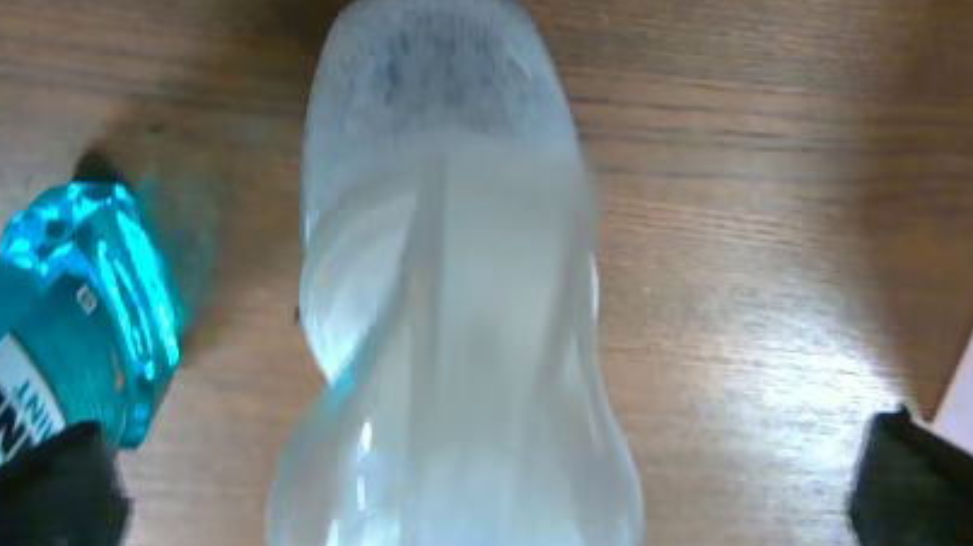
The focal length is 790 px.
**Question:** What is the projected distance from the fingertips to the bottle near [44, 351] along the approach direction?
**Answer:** 6.9 cm.

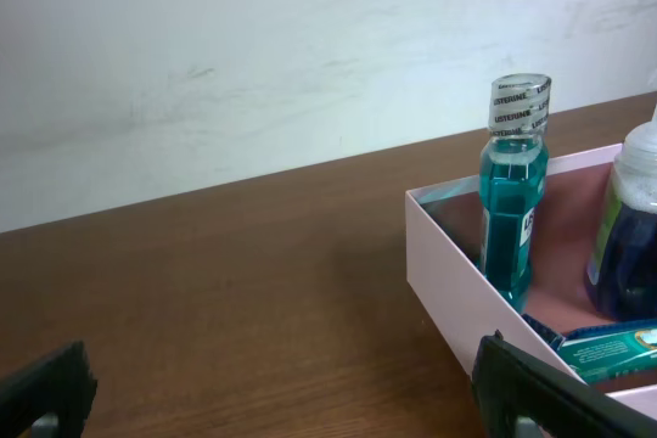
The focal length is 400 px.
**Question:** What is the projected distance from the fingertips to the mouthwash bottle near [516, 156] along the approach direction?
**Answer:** 16.1 cm.

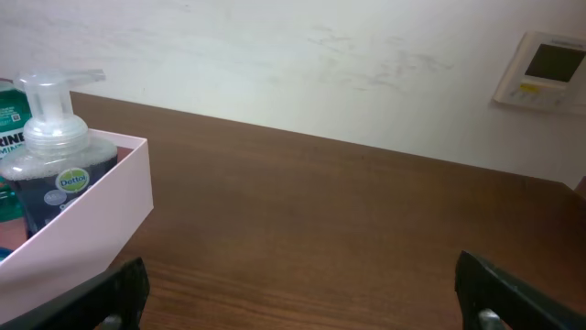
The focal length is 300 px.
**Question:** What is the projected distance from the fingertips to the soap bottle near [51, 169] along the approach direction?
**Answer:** 13.9 cm.

